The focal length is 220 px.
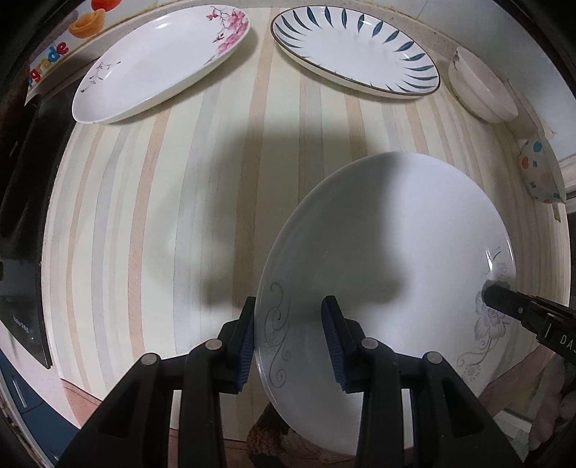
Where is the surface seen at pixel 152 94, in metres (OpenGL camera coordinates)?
(-0.107, 0.118, -0.118)

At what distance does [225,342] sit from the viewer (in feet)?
0.256

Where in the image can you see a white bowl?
(482, 86)

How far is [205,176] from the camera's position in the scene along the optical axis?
13.6 centimetres

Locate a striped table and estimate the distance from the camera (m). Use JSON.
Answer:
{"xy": [202, 202], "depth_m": 0.134}

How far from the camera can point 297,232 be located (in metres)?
0.109

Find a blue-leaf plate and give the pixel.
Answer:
[356, 50]

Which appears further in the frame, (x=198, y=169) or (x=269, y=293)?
(x=198, y=169)

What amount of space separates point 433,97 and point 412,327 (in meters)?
0.235

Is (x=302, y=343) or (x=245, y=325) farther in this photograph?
(x=302, y=343)

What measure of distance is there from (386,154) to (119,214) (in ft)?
0.619

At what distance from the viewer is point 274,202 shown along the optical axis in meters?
0.138

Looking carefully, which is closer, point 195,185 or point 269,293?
point 269,293

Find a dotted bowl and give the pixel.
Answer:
(540, 173)

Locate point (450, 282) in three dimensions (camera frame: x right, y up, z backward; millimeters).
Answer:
(124, -29, -134)

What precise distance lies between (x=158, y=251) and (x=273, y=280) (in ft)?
0.275

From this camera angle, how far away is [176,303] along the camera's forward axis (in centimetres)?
12.7

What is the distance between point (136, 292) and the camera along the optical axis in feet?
0.409

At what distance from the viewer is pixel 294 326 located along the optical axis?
0.112 m

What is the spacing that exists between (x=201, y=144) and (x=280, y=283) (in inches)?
4.46

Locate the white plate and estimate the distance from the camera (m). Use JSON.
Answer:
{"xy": [389, 274], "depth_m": 0.135}

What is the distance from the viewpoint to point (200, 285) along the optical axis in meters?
0.129

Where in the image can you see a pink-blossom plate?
(162, 61)
